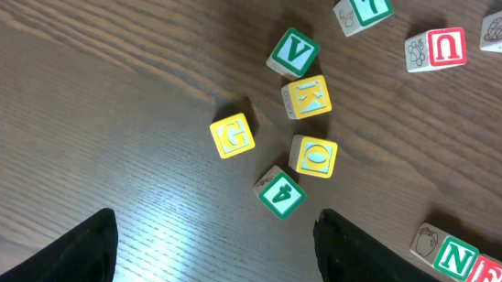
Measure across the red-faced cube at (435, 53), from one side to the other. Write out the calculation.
Physical size: about 3.1 cm
Edge pixels: (433, 30), (437, 69)
Apparent size = sqrt((437 - 433)^2 + (69 - 30)^2) = 39 px
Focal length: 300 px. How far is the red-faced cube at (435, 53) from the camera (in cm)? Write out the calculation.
Depth = focal length * physical size / apparent size = 300 * 3.1 / 39 = 23.8 cm
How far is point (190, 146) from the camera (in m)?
0.273
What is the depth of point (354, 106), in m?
0.269
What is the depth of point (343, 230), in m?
0.077
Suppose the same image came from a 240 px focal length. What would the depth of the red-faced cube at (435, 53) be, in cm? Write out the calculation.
Depth = focal length * physical size / apparent size = 240 * 3.1 / 39 = 19.1 cm
